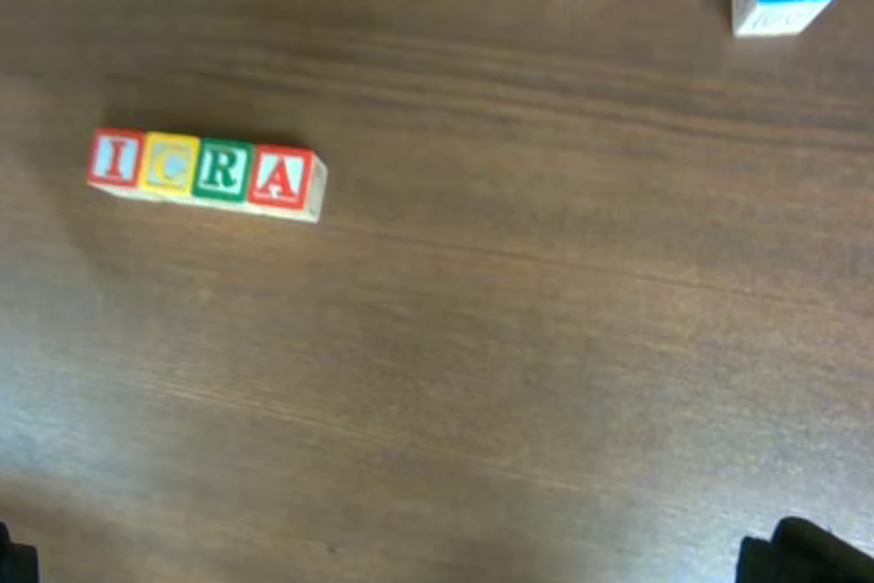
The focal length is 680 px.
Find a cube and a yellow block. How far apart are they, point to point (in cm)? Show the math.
Cube: at (285, 197), depth ≈ 33.6 cm
Yellow block: at (170, 149), depth ≈ 35.0 cm
Offset across the image ≈ 6.6 cm
Depth offset = 35.0 − 33.6 = 1.4 cm
Distance = √(offset across the image² + depth offset²) = √(6.6² + 1.4²) = 6.7 cm
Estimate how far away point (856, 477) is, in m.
0.306
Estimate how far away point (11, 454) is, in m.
0.393
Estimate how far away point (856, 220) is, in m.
0.311
